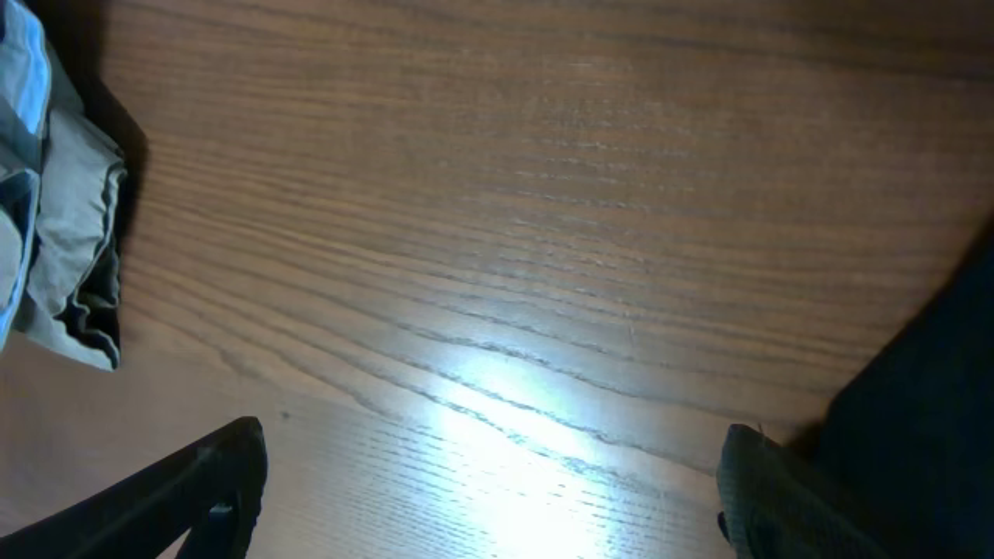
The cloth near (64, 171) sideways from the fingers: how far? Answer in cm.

24.2 to the left

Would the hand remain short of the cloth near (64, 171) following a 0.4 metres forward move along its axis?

No.

